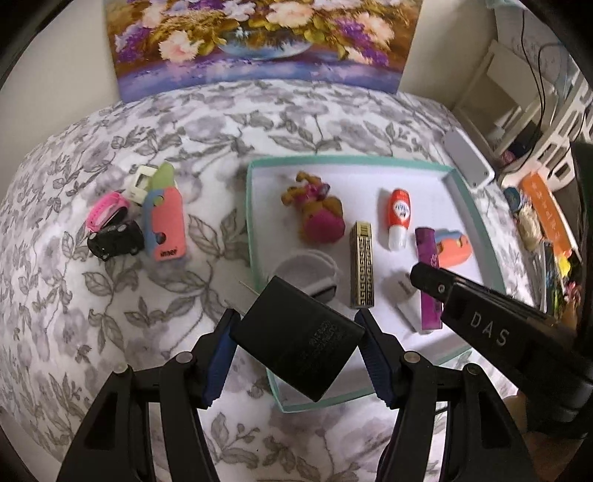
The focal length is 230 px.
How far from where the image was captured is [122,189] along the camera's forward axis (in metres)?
0.225

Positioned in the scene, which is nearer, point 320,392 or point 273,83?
point 320,392

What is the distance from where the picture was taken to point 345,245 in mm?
222

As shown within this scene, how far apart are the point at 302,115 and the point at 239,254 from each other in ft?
0.768

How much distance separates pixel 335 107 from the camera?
310 mm

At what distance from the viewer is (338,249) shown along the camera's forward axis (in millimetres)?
220

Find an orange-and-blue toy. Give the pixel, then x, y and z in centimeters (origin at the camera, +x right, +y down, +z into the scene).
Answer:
(454, 248), at (18.1, -0.7, 21.3)

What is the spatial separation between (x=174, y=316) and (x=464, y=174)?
0.468 metres

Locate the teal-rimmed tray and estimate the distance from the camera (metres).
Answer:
(478,219), 0.235 metres

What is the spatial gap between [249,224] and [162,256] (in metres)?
0.087

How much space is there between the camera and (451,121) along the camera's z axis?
38.0 cm

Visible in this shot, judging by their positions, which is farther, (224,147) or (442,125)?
(442,125)

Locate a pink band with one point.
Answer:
(106, 210)

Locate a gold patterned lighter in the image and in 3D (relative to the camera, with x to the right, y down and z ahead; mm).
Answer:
[362, 271], at (59, 14, 193)

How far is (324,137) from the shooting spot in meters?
0.283

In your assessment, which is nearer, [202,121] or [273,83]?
[202,121]

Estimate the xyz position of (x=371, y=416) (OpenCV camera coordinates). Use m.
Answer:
(0.071, 0.151, 0.165)

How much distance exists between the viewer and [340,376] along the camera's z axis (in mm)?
177

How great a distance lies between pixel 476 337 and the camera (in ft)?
0.197

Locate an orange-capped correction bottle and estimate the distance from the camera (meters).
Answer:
(399, 219), 0.218 meters

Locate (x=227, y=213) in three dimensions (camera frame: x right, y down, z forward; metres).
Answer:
(-0.071, -0.043, 0.225)

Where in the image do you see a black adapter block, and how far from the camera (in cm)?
(297,339), 9.3 cm

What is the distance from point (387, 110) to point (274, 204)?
1.021ft
